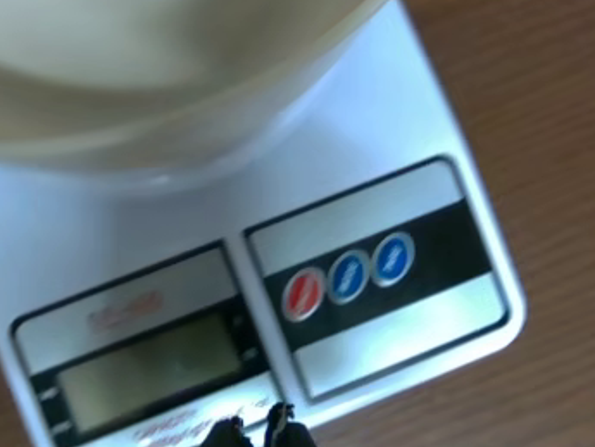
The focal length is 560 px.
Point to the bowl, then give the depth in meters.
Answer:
(52,50), 0.155 meters

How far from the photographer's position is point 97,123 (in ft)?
0.47

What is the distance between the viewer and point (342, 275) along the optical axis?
16.6 cm

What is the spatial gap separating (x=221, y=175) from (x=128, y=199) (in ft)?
0.09

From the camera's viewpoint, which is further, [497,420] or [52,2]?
[497,420]

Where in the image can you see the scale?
(399,344)

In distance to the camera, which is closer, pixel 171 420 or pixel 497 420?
pixel 171 420

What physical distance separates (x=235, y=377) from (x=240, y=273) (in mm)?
30

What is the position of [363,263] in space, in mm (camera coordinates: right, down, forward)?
(19, 12, 167)

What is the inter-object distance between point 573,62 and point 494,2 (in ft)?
0.11

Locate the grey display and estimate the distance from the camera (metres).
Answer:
[152,370], 0.157 metres

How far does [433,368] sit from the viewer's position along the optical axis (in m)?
0.17

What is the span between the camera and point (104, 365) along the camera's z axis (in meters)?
0.16

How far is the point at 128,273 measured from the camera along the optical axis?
0.16m

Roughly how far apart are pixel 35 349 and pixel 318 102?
0.359 ft

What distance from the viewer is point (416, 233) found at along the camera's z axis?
16.9cm

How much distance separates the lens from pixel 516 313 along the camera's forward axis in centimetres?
17.1

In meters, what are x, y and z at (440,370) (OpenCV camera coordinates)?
(0.043, 0.044, 0.168)

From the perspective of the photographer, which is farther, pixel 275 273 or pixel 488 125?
pixel 488 125

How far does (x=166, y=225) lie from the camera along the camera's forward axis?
0.16 meters
